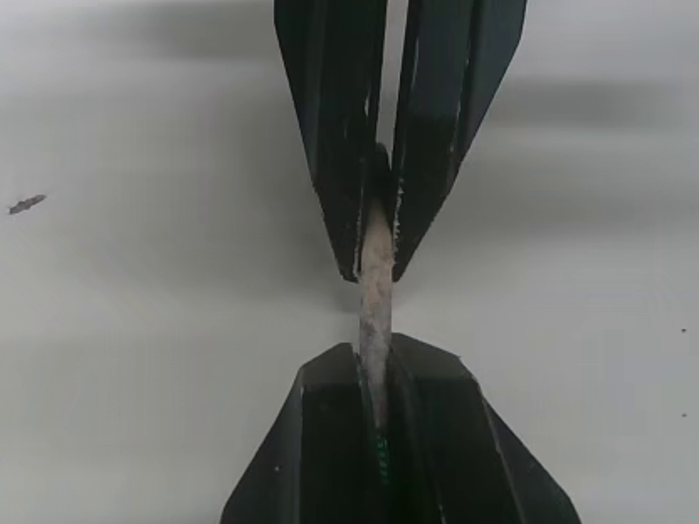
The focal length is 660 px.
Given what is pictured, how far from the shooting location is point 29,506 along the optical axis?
9.7 centimetres

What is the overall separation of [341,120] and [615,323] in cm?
5.8

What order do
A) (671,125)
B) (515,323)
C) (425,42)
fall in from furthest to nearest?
(671,125)
(515,323)
(425,42)

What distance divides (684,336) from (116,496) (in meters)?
0.10

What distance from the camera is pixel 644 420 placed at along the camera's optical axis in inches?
4.10

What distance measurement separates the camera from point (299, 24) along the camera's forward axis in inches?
3.66

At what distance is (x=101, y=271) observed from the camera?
0.391ft

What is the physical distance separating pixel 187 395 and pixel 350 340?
2.8 centimetres

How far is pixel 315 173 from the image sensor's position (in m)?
0.10

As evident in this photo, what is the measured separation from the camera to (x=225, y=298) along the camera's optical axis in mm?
116

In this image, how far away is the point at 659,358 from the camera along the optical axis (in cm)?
11.0

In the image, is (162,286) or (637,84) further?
(637,84)

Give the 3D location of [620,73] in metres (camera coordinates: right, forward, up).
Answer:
(0.057, 0.144, 0.040)

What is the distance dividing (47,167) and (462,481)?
0.355ft

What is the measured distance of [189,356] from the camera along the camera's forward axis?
0.360 ft

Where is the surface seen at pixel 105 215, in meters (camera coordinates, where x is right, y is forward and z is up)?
(-0.047, 0.126, 0.009)

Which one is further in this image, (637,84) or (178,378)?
(637,84)

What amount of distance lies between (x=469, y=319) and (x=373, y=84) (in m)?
0.04

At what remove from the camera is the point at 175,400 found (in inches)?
4.17

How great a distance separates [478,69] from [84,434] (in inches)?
3.21

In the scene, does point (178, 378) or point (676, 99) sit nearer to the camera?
point (178, 378)

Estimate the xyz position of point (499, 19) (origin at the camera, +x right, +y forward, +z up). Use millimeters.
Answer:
(20, 93, 33)

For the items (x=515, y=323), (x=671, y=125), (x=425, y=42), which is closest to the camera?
(x=425, y=42)
